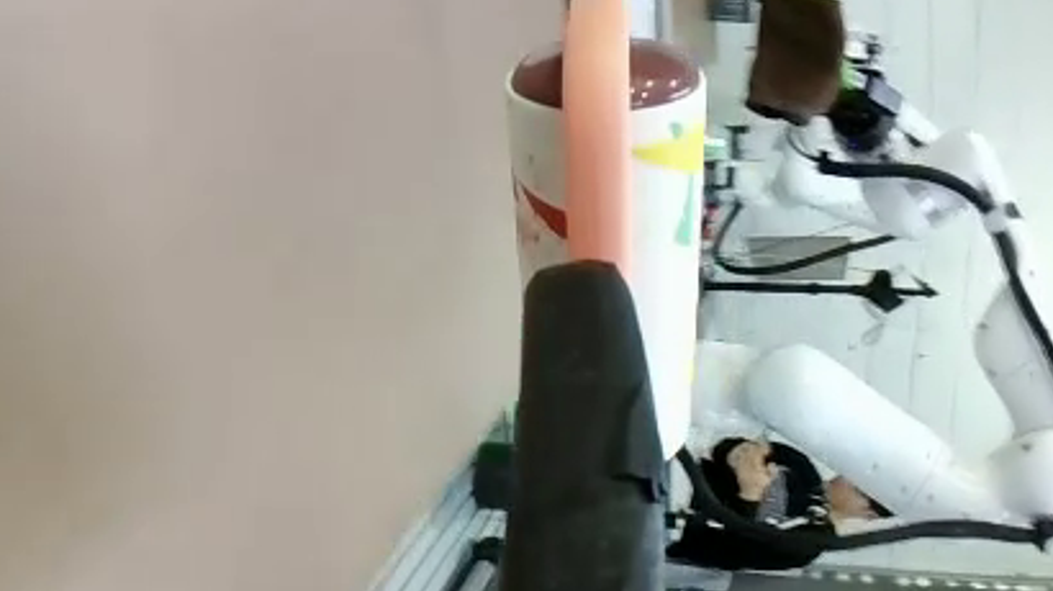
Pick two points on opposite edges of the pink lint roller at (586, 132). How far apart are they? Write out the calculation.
Real size ≈ 1.2 cm
Edges: (563, 132), (630, 132)
Size in pixels = 630 − 563 = 67 px
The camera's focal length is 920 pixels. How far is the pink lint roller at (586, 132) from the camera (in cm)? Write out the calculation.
Distance from the camera = focal length × real size ÷ size in pixels = 920 × 1.2 ÷ 67 = 16.5 cm
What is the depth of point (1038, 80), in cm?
332.8
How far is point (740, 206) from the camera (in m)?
2.304
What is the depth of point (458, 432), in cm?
58.6
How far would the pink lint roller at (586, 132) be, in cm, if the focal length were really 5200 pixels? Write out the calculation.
Distance from the camera = focal length × real size ÷ size in pixels = 5200 × 1.2 ÷ 67 = 93.1 cm
